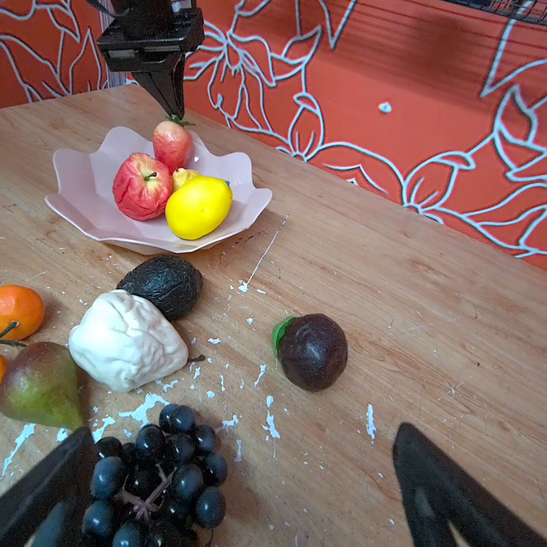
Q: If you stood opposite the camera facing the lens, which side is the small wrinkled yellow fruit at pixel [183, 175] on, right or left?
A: right
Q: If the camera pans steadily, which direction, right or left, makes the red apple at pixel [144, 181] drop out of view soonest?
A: right
